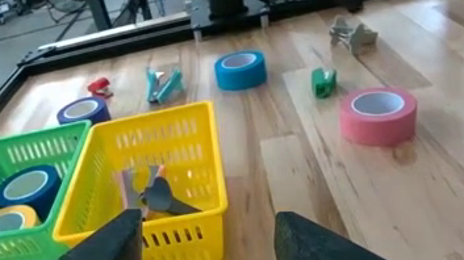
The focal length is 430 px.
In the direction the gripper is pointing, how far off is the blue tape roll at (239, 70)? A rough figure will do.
0.42 m.

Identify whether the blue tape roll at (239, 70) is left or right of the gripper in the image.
Right.

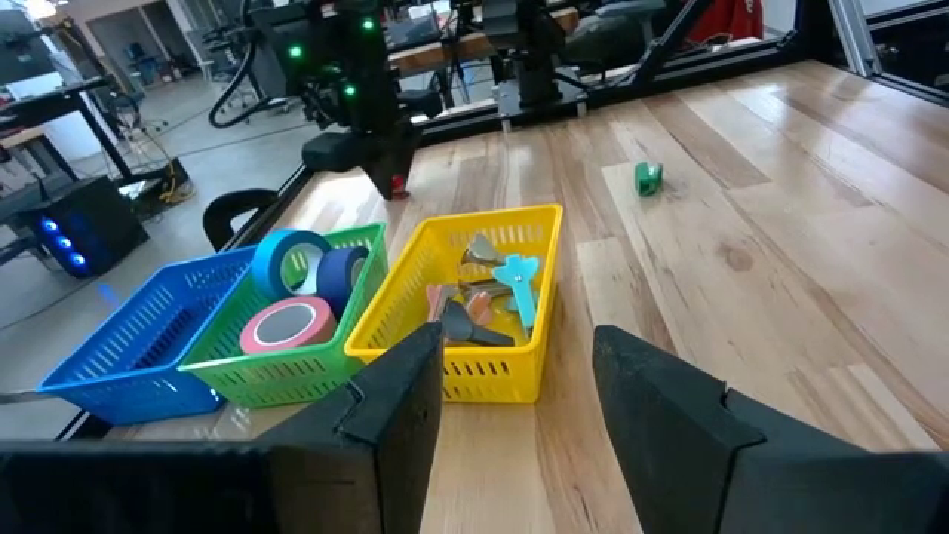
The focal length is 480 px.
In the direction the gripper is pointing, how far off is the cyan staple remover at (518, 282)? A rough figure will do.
0.22 m.

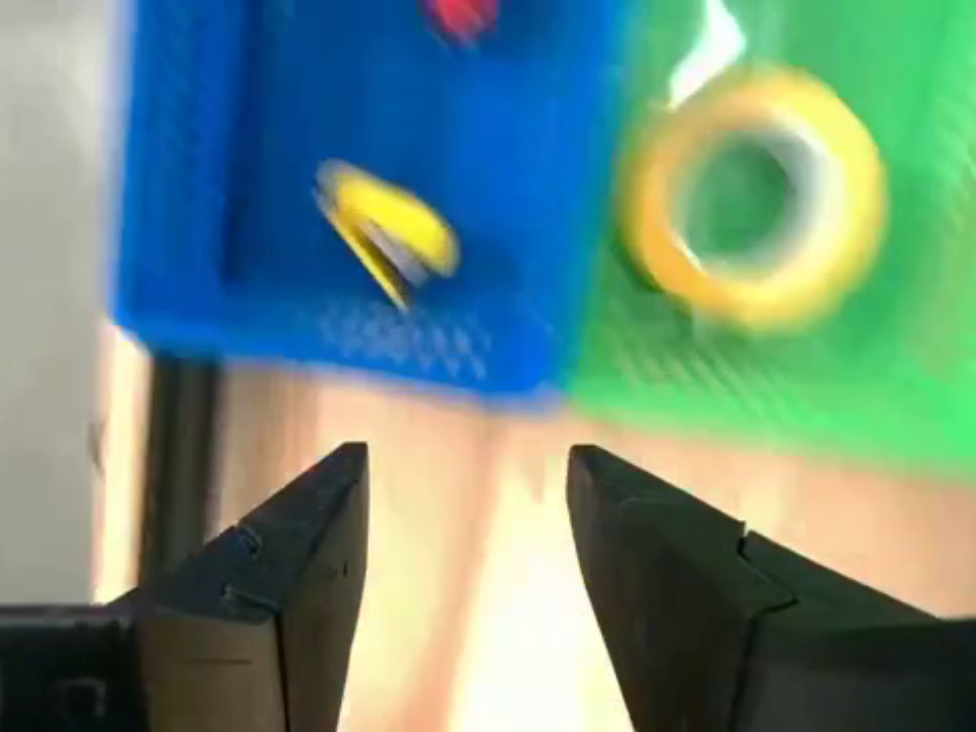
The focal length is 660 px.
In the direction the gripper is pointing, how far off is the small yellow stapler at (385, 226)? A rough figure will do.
0.10 m.

